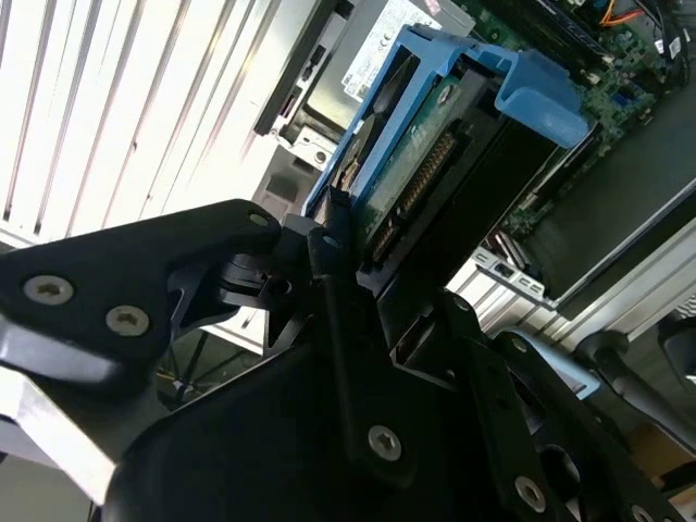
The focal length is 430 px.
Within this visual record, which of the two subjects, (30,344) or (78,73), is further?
(78,73)

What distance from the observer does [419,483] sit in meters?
0.067

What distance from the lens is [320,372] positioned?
0.260 ft

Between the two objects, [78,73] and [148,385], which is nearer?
[148,385]

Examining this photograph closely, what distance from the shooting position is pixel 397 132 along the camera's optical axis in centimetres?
14.9

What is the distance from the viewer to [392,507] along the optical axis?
6.2 cm

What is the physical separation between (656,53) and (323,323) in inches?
20.95

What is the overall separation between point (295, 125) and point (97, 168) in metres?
0.343

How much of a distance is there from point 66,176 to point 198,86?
22.2 centimetres

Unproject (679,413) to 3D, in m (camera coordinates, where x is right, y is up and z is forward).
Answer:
(0.451, -0.210, 0.577)

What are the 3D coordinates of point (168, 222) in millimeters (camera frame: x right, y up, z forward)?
(-39, 8, 94)

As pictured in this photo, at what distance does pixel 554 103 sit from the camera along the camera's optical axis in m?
0.099

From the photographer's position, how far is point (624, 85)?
0.460 m

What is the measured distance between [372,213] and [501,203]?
4.1 cm

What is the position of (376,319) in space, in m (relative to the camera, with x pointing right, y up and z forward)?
(0.007, -0.013, 0.093)

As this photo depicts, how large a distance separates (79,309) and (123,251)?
0.017 m

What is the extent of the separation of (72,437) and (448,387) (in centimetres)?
6.9

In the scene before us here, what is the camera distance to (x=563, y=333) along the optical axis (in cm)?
68.0

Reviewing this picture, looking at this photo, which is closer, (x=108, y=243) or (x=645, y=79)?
(x=108, y=243)

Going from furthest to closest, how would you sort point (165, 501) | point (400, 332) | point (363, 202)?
1. point (363, 202)
2. point (400, 332)
3. point (165, 501)

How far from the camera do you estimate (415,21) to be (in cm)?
31.2

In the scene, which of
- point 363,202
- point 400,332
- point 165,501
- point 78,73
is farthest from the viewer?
point 78,73

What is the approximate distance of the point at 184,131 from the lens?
51.9 centimetres
